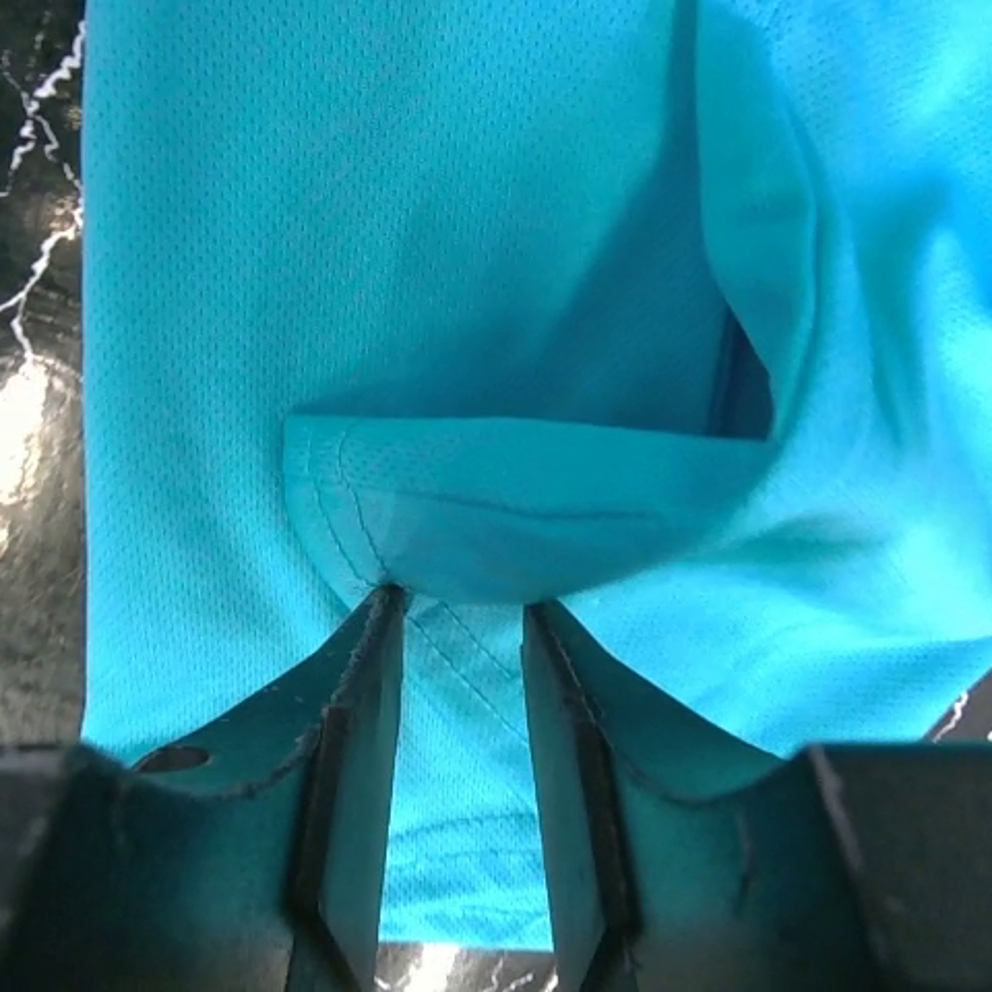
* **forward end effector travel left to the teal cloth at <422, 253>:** 3 cm
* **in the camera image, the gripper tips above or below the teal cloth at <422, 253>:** below
